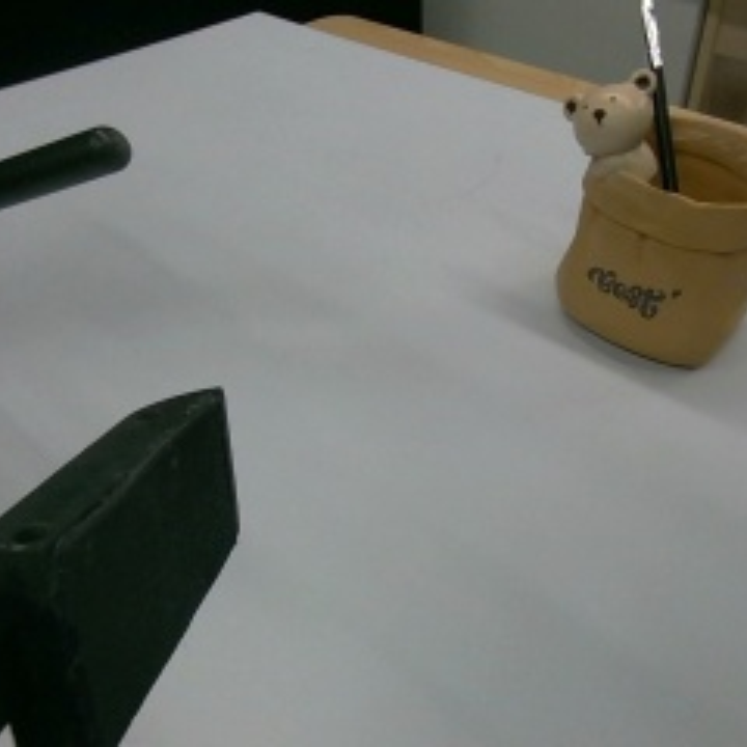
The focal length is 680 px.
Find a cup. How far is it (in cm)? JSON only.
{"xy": [673, 247], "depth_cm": 24.4}
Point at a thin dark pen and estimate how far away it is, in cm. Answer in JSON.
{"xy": [664, 144], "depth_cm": 27.3}
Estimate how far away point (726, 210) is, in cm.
22.9
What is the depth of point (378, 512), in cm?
23.0
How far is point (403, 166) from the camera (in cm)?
41.1
